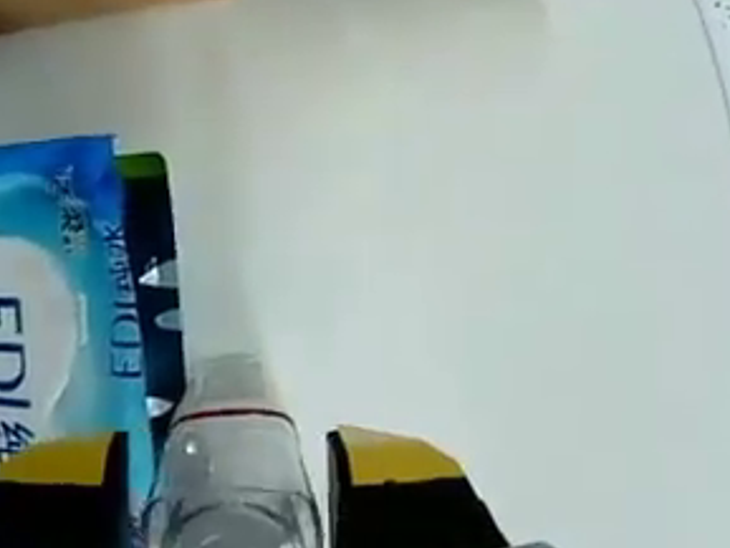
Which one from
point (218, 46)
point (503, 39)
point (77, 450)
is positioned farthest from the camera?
point (503, 39)

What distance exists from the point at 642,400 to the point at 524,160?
13.2 cm

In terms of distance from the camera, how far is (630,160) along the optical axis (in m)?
0.230

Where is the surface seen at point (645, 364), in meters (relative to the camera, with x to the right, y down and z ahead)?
(0.139, 0.047, 0.232)

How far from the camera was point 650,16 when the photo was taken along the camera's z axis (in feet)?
0.782

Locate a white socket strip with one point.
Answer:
(728,71)

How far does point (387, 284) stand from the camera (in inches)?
7.89

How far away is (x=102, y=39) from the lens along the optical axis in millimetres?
174

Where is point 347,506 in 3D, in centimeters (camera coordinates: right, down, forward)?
(-0.1, 4.1, 8.9)

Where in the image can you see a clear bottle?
(236, 539)

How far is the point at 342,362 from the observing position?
19.7 centimetres

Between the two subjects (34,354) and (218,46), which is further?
(218,46)

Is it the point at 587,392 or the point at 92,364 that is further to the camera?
the point at 587,392

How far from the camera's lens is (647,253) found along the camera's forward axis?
0.762 feet

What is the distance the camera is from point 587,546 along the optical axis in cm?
22.8

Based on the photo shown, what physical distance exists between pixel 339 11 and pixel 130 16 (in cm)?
8.5

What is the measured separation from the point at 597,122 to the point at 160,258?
0.199 meters

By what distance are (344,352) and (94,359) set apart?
0.090m

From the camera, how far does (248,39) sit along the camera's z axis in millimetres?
188
